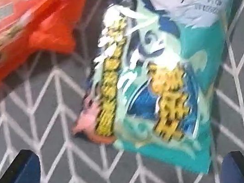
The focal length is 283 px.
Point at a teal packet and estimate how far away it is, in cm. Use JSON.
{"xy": [166, 52], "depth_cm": 17.9}
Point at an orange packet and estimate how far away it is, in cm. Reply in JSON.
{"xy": [19, 25], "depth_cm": 17.3}
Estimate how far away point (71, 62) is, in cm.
21.3
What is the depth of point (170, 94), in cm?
17.7
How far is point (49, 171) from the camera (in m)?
0.211
